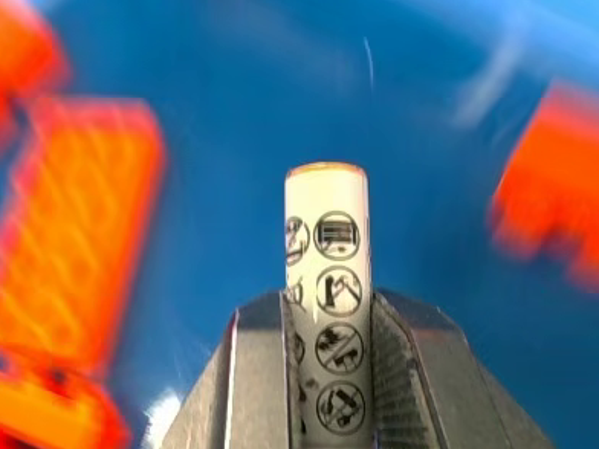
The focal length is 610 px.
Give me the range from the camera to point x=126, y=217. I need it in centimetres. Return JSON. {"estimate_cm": 15.1}
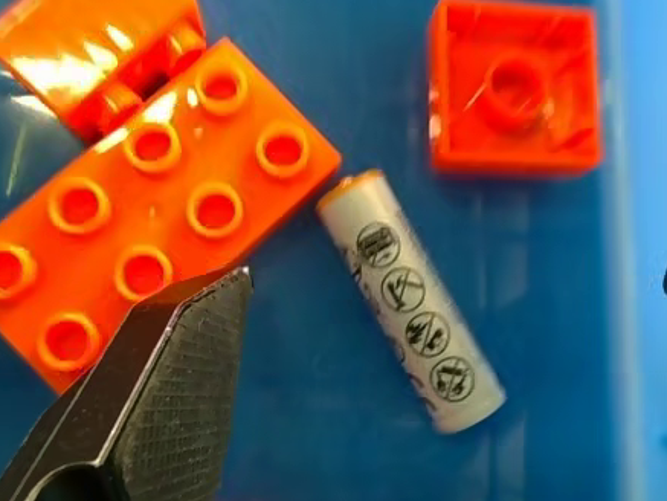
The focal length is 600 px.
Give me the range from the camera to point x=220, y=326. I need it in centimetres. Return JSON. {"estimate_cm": 9.0}
